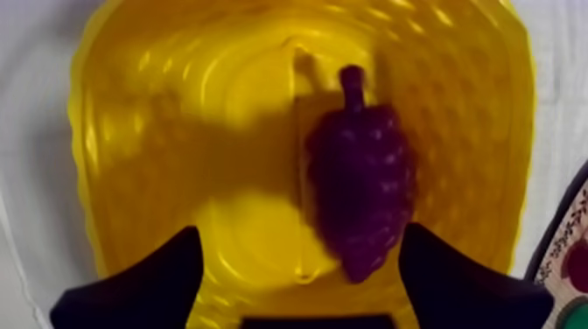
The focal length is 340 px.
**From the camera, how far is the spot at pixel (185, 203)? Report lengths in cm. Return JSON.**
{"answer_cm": 21.8}

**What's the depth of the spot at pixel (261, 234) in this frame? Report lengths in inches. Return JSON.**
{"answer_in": 9.6}

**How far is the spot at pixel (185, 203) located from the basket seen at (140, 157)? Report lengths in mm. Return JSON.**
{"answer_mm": 57}

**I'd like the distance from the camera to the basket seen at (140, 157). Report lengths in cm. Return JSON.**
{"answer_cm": 17.0}

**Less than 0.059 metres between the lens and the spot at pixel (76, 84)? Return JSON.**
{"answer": false}

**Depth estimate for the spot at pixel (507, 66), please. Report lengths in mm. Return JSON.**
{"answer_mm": 117}

